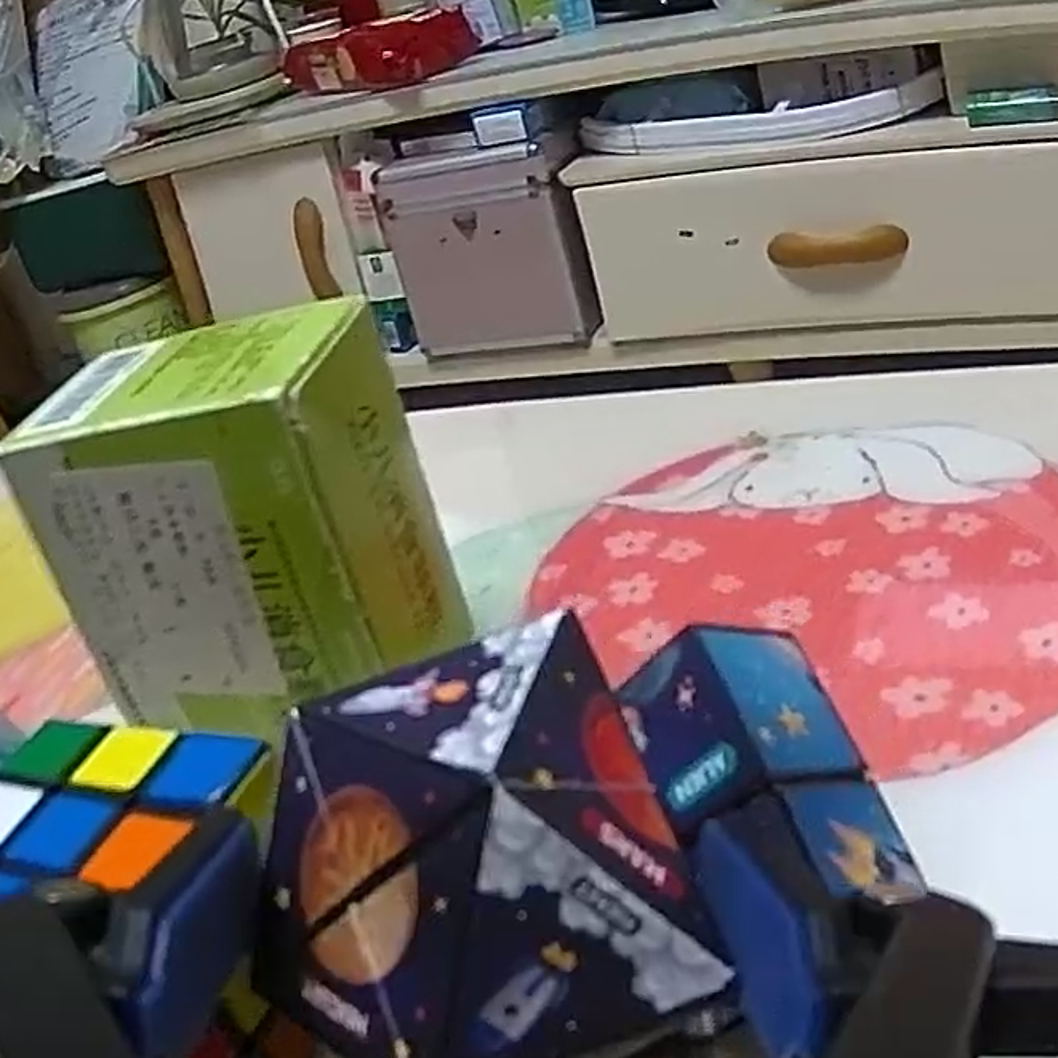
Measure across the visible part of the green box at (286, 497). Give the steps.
Real span: about 7.6 cm
Edges: (67, 604), (410, 438)
Apparent span = sqrt((410 - 67)^2 + (604 - 438)^2) = 381 px
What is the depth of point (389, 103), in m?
1.14
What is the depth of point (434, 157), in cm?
115.5
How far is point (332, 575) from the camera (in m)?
0.21
